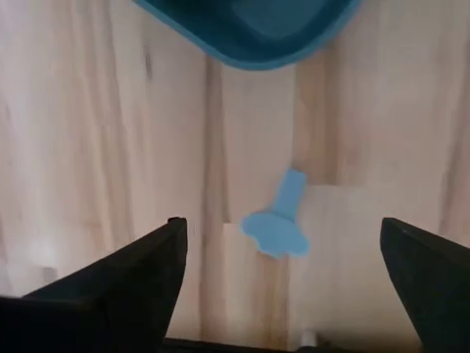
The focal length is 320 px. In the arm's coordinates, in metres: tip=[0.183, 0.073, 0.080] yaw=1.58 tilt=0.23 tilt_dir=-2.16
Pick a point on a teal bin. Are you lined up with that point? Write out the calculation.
Teal bin: at (259, 34)
Where the gripper would land: (303, 184)
Offset right in the picture ≈ -0.026 m
Offset up in the picture ≈ 0.083 m
Picture right, in the arm's axes = (cos(yaw), sin(yaw)) = (cos(1.58), sin(1.58)) = (-0.009, 1.000)
Picture up, in the arm's axes = (-sin(yaw), cos(yaw)) = (-1.000, -0.009)
Move = offset right × picture right + offset up × picture up = -0.026 × (-0.009, 1.000) + 0.083 × (-1.000, -0.009) = (-0.083, -0.027) m
New position = tip + move = (0.183, 0.073) + (-0.083, -0.027) = (0.100, 0.046) m
Distance to move = √((-0.083)² + (-0.027)²) = 0.087 m
Lined up (within 0.02 m)? 0.087 ≥ 0.02, so no
